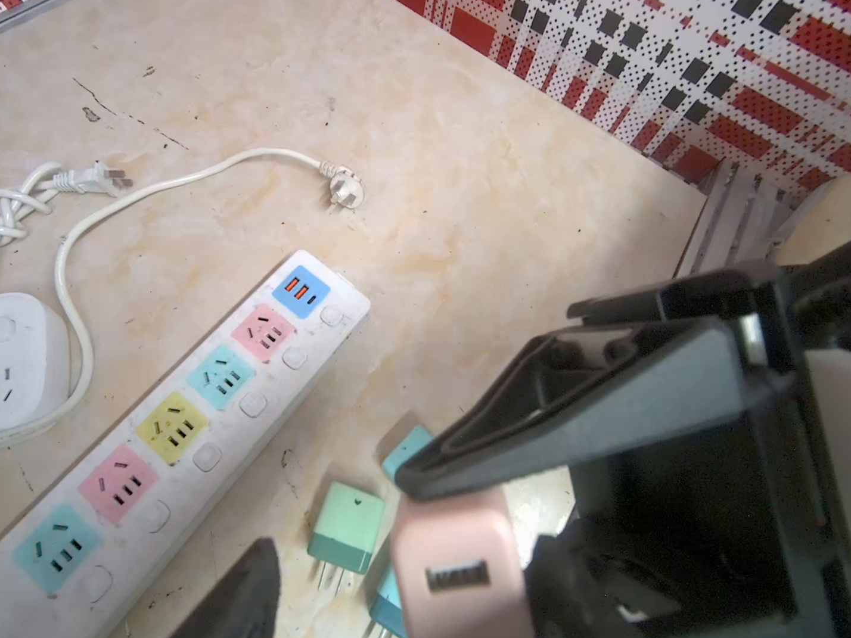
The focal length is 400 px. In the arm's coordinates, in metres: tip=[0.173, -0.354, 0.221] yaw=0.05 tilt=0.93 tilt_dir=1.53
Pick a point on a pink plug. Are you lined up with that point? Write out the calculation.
Pink plug: at (461, 585)
Spot straight below the gripper: (400, 564)
Error right in the picture ≈ 0.011 m
Error up in the picture ≈ -0.004 m
Picture right, in the arm's axes = (cos(yaw), sin(yaw)) = (cos(0.05), sin(0.05)) = (0.999, 0.050)
Picture up, in the arm's axes = (-sin(yaw), cos(yaw)) = (-0.050, 0.999)
Move = error right × picture right + error up × picture up = 0.011 × (0.999, 0.050) + (-0.004) × (-0.050, 0.999) = (0.011, -0.003) m
Goal = tip + move = (0.173, -0.354) + (0.011, -0.003) = (0.184, -0.357) m
Distance to move = √(0.011² + (-0.003)²) = 0.011 m
Lined up (within 0.02 m)? 0.011 < 0.02, so yes
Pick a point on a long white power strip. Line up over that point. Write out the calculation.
Long white power strip: at (169, 436)
Spot straight below the gripper: (400, 564)
Error right in the picture ≈ -0.133 m
Error up in the picture ≈ 0.066 m
Picture right, in the arm's axes = (cos(yaw), sin(yaw)) = (cos(0.05), sin(0.05)) = (0.999, 0.050)
Picture up, in the arm's axes = (-sin(yaw), cos(yaw)) = (-0.050, 0.999)
Move = error right × picture right + error up × picture up = -0.133 × (0.999, 0.050) + 0.066 × (-0.050, 0.999) = (-0.136, 0.059) m
Goal = tip + move = (0.173, -0.354) + (-0.136, 0.059) = (0.037, -0.295) m
Distance to move = √((-0.136)² + 0.059²) = 0.148 m
Lined up before the move (within 0.02 m)? 0.148 ≥ 0.02, so no
